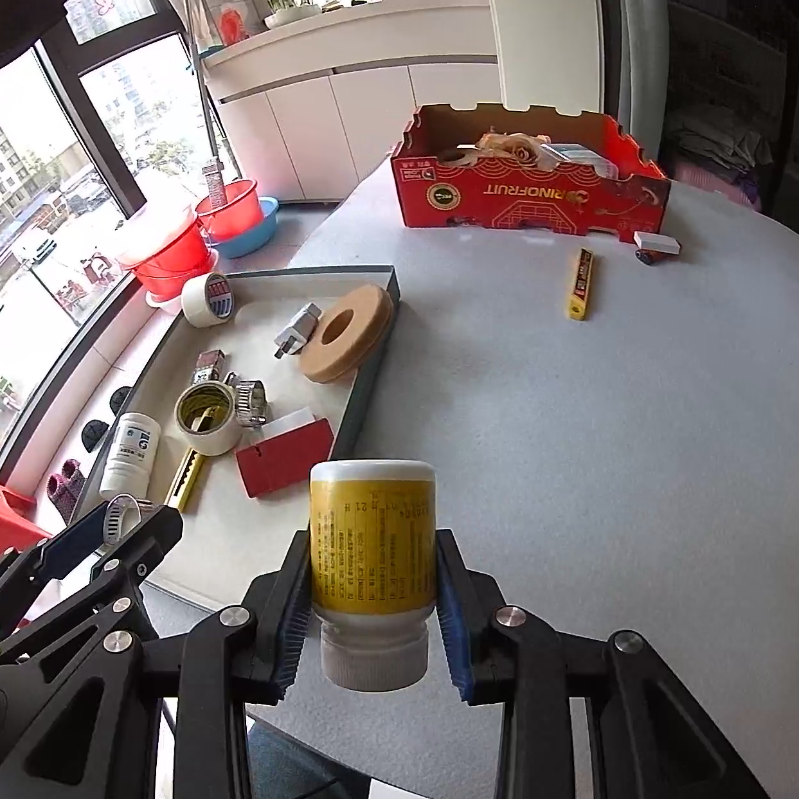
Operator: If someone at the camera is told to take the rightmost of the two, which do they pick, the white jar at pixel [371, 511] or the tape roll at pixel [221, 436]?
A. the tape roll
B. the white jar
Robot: B
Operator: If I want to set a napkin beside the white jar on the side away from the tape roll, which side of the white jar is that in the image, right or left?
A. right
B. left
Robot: A
